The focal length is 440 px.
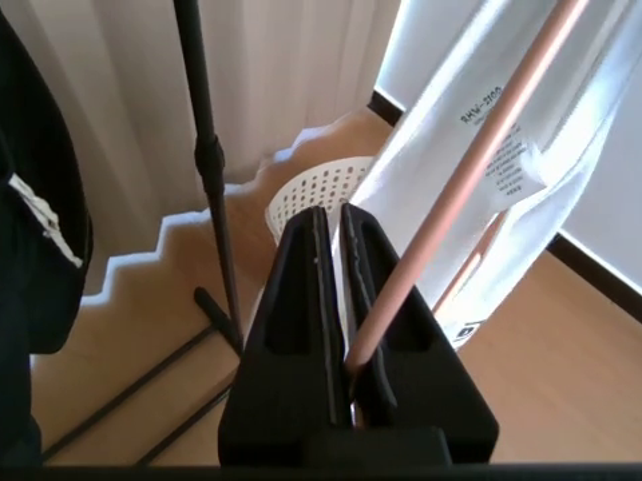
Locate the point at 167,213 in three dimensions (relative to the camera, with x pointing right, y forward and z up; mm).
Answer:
(-452, 1258, 82)

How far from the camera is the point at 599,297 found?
135.1cm

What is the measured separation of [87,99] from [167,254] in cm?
57.5

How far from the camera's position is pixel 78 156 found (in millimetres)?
886

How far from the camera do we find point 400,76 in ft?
4.958

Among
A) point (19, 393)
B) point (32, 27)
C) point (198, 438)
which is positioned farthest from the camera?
point (198, 438)

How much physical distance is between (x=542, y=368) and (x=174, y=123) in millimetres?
1172

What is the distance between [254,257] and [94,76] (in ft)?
2.250

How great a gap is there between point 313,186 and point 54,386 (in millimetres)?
853

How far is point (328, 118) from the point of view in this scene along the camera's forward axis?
1567 mm

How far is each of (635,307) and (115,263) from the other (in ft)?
5.024

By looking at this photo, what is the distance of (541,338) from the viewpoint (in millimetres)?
1273

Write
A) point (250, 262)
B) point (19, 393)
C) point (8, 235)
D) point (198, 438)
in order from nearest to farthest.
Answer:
point (8, 235) < point (19, 393) < point (198, 438) < point (250, 262)

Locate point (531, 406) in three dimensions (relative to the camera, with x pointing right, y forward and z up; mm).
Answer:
(555, 1167, -440)

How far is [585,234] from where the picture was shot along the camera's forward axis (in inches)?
50.88

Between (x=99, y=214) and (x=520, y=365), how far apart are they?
3.914ft

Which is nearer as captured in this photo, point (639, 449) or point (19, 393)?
point (19, 393)

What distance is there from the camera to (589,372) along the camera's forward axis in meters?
1.229

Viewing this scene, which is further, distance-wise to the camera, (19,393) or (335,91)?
(335,91)

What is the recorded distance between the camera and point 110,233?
1.133 meters

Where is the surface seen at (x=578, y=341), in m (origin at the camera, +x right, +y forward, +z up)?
(0.737, 1.275, -0.290)

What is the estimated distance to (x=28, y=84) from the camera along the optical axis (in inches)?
15.65

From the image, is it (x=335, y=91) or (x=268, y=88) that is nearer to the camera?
(x=268, y=88)
